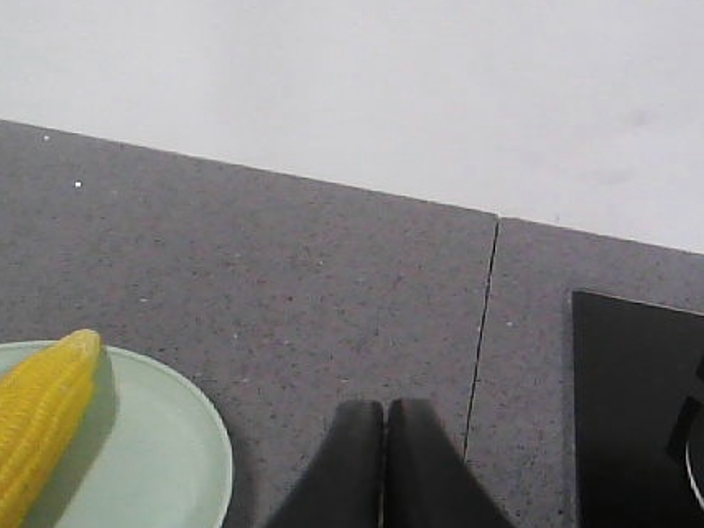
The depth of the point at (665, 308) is 0.582 metres.
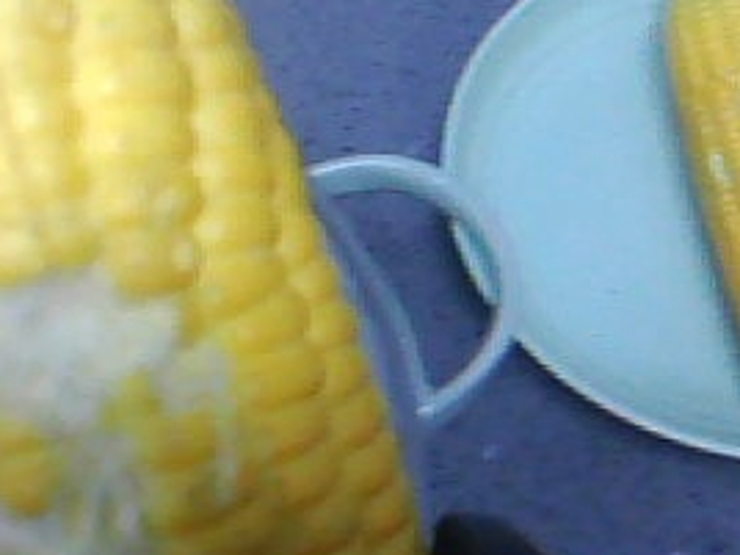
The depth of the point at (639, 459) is 0.429 metres.
